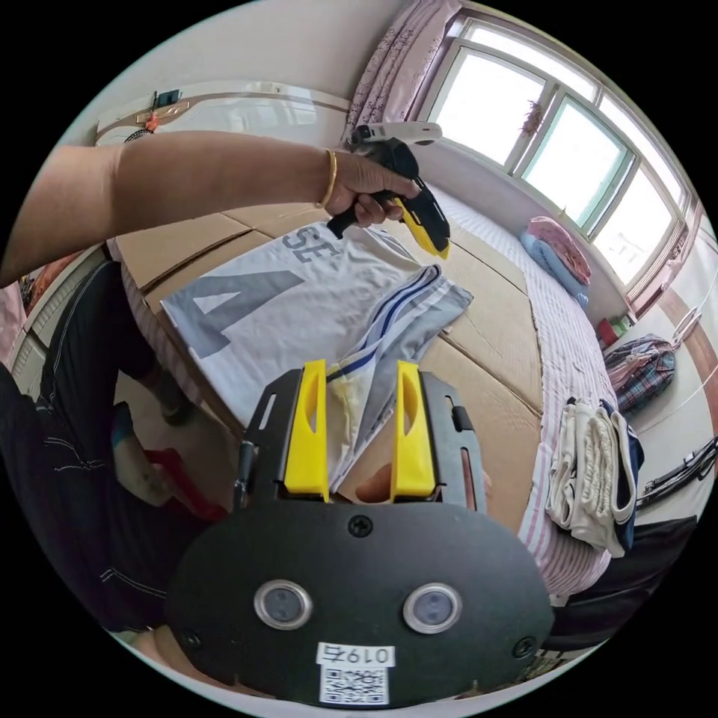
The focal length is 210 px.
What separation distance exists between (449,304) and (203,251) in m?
0.74

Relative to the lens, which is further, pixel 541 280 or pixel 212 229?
pixel 541 280

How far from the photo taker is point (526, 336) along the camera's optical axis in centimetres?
63.6

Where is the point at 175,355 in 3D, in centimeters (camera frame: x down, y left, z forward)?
(-2.7, 39.8, 35.6)

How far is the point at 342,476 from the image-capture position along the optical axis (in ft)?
0.88

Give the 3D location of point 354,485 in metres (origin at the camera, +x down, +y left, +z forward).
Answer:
(0.174, 0.006, 0.288)

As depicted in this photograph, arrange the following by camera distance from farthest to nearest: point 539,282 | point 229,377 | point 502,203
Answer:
point 502,203 → point 539,282 → point 229,377

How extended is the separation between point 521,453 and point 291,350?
1.830 feet

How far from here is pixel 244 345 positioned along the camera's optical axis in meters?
0.36

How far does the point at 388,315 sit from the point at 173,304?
1.620ft

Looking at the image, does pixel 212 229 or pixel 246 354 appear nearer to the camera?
pixel 246 354

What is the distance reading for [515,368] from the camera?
1.711ft

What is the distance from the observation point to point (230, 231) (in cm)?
53.4

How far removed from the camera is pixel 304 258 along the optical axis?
0.52 m

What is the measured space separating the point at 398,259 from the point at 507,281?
0.70 meters

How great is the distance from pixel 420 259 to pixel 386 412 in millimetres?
629

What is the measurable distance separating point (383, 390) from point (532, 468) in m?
0.43

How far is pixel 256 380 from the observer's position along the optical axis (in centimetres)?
32.8

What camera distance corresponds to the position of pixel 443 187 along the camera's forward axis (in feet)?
7.04

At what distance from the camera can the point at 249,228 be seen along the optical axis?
22.14 inches

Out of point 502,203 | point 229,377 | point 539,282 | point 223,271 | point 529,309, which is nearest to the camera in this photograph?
point 229,377

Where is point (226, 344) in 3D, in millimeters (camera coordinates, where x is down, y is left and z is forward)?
(-45, 247, 350)

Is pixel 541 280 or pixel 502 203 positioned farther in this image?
pixel 502 203
